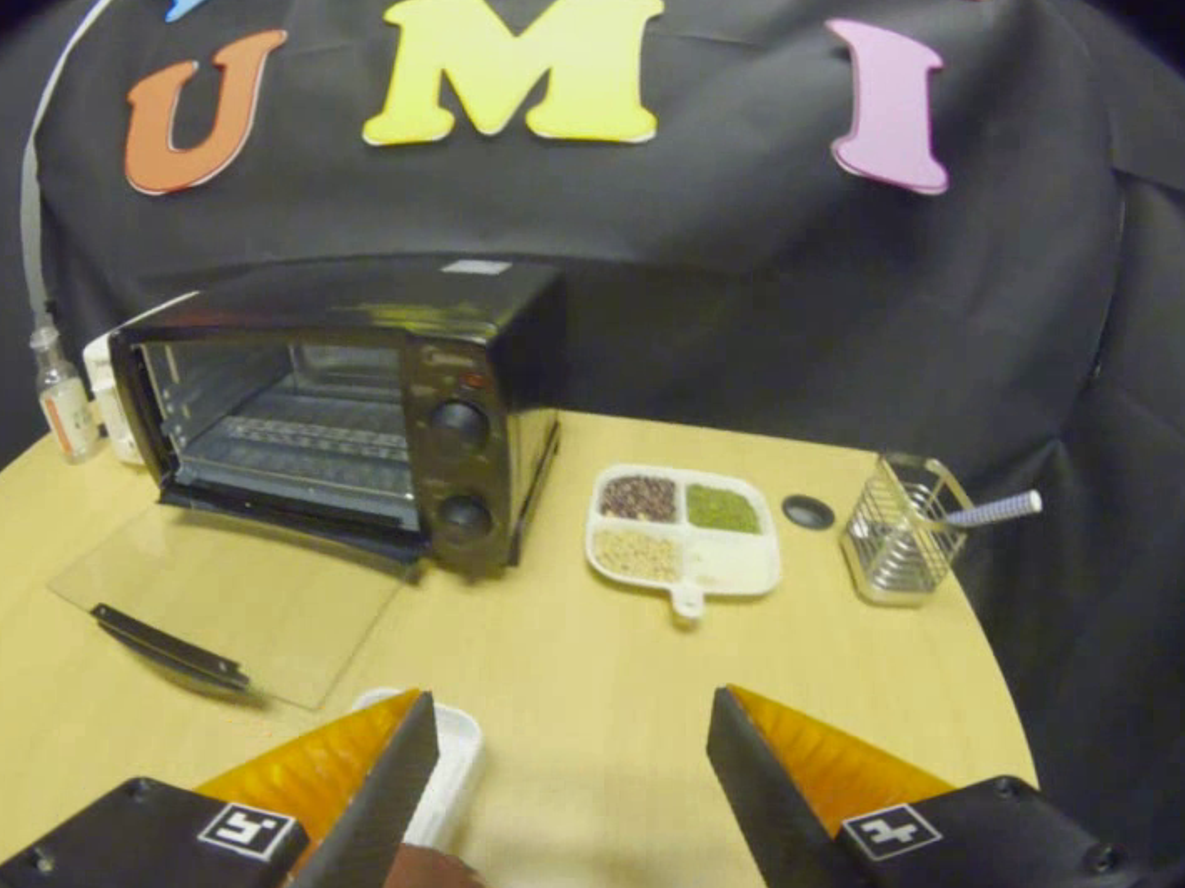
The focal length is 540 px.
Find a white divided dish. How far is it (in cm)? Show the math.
Position in the image: (718, 563)
Opposite edges: (587, 527), (778, 559)
Size in the image = √((778 − 587)² + (559 − 527)²) = 194 px
True size ≈ 16.0 cm
Distance from the camera = focal length × true size ÷ size in the image = 540 × 16.0 ÷ 194 = 44.5 cm
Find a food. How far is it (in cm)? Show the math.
Position in the image: (636, 555)
Opposite edges: (593, 546), (679, 563)
Size in the image = √((679 − 593)² + (563 − 546)²) = 88 px
True size ≈ 6.9 cm
Distance from the camera = focal length × true size ÷ size in the image = 540 × 6.9 ÷ 88 = 42.3 cm
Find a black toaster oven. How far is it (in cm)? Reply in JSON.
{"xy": [339, 384], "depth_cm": 55.5}
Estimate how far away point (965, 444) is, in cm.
68.0
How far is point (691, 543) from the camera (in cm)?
42.3
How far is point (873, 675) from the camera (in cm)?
32.2
